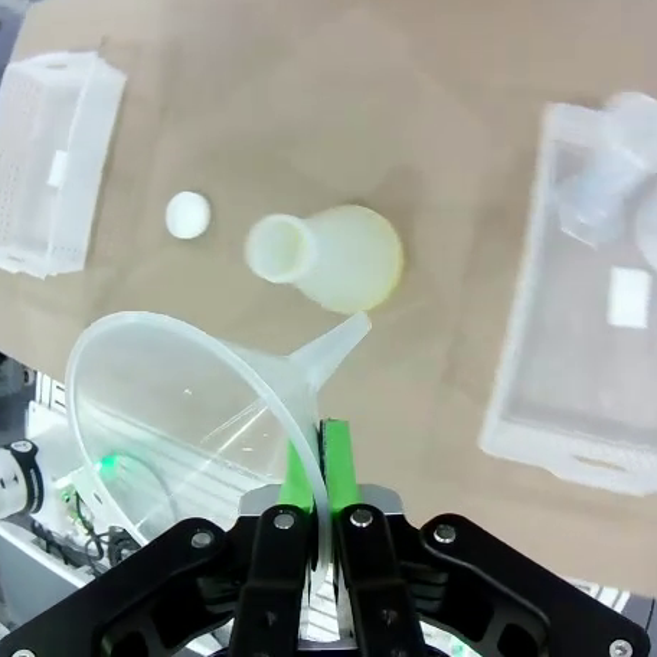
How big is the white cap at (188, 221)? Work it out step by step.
True size: about 5.4 cm
Edges: (188, 192), (188, 238)
Size in pixels = 238 - 192 = 46 px
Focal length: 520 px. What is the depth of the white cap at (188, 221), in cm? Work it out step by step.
Depth = focal length * true size / size in pixels = 520 * 5.4 / 46 = 61.0 cm
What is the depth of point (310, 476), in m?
0.115
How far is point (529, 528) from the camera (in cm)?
44.7
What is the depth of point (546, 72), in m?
0.422
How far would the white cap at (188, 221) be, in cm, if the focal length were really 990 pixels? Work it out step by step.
Depth = focal length * true size / size in pixels = 990 * 5.4 / 46 = 116.2 cm
